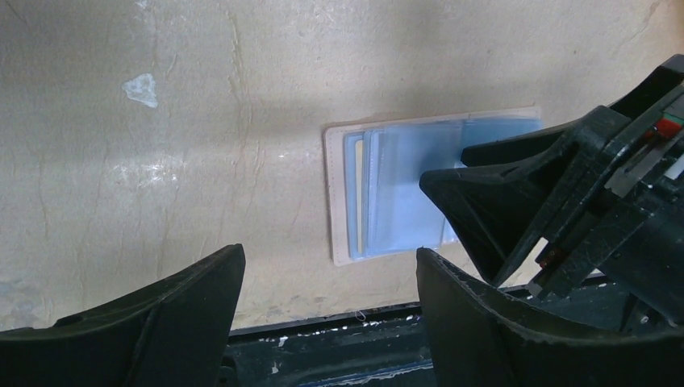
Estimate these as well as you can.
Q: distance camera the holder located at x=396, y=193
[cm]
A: 24.6 cm
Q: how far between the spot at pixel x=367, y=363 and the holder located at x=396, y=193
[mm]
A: 170 mm
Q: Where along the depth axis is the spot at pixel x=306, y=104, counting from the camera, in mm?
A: 209 mm
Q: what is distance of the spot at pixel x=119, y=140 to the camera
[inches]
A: 7.5 in
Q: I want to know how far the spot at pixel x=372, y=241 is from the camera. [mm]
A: 258 mm
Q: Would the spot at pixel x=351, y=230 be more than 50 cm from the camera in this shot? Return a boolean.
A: false
